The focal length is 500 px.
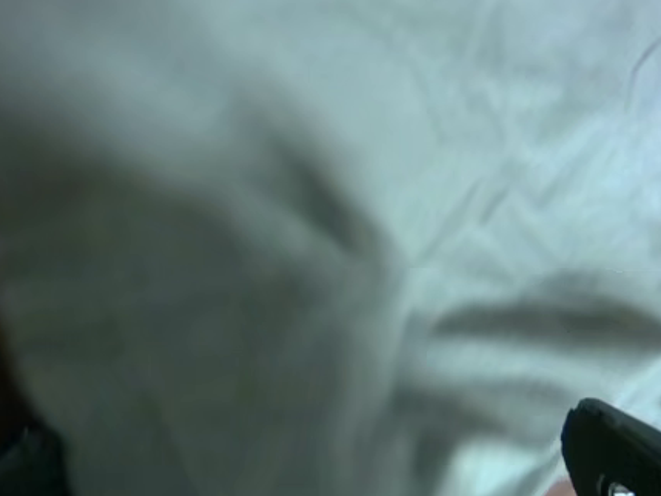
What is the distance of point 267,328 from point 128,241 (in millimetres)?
38

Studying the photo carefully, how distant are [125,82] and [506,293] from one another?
0.135 m

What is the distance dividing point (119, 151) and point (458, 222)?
0.102m

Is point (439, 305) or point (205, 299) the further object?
point (439, 305)

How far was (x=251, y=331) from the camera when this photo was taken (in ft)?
0.388

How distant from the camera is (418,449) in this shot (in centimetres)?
14.5

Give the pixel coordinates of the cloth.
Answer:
(344, 234)

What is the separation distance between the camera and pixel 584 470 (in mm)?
89

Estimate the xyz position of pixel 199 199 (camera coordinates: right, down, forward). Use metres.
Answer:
(-0.029, -0.011, 0.112)

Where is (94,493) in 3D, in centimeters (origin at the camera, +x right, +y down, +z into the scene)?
(-4.6, 4.8, 9.6)

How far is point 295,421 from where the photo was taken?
4.86 inches

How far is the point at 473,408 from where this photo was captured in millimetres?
158

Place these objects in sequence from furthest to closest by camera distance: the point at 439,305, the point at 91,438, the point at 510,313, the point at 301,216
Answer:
the point at 510,313, the point at 439,305, the point at 301,216, the point at 91,438

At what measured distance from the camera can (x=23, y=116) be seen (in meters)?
0.093

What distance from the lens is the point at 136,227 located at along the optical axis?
0.104 meters

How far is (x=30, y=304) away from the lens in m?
0.092

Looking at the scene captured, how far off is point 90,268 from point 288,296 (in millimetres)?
46

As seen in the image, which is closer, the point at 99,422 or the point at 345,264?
the point at 99,422
